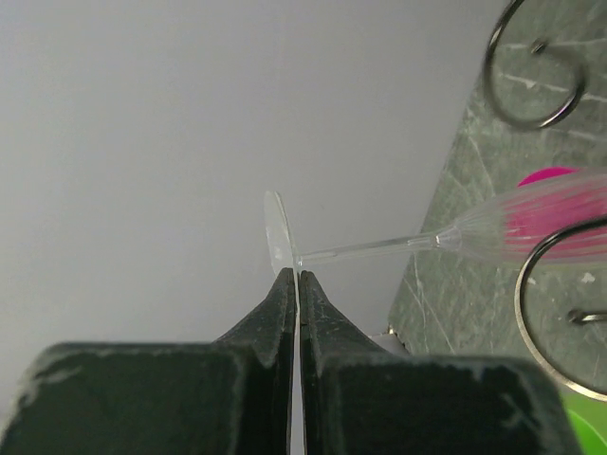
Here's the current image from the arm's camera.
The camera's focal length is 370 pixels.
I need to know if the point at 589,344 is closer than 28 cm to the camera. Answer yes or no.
no
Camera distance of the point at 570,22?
Maybe 42.8 cm.
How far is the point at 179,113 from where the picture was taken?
Looks like 43.0 cm.
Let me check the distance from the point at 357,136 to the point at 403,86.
Approximately 9.3 cm.
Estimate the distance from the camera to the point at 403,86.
Close to 51.7 cm.
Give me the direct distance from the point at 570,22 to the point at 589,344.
Best guess: 37.4 cm.
